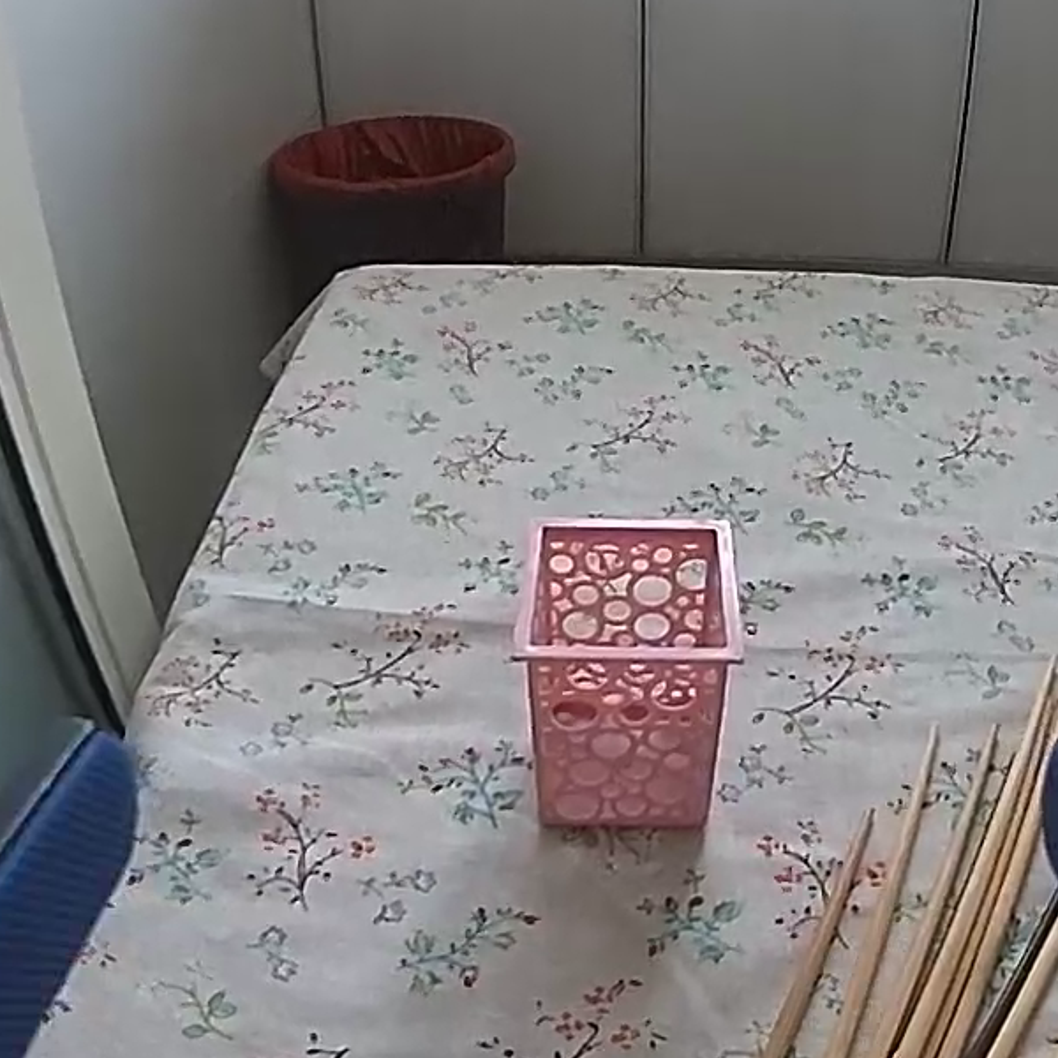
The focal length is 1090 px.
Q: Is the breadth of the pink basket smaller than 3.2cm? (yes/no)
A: No
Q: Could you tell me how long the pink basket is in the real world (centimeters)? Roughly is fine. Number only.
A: 12
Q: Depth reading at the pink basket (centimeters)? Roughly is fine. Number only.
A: 35
